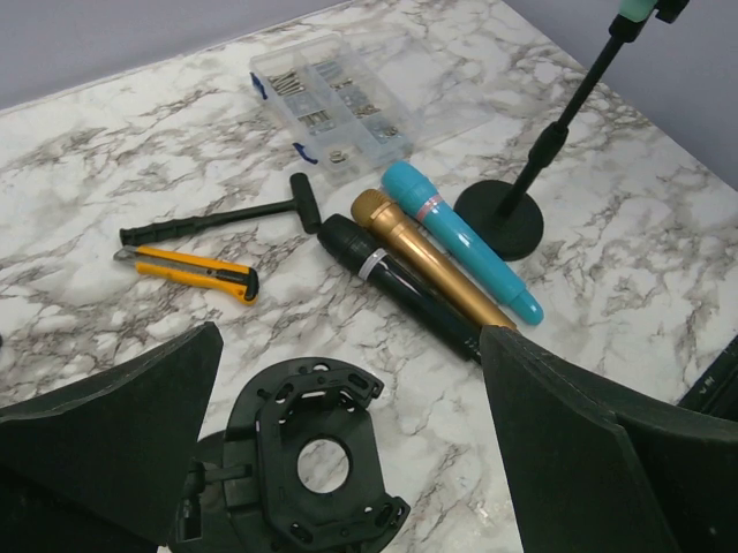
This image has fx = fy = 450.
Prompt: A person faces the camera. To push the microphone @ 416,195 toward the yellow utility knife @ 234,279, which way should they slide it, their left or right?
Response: Right

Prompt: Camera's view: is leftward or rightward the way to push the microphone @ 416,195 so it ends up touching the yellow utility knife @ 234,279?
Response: Leftward

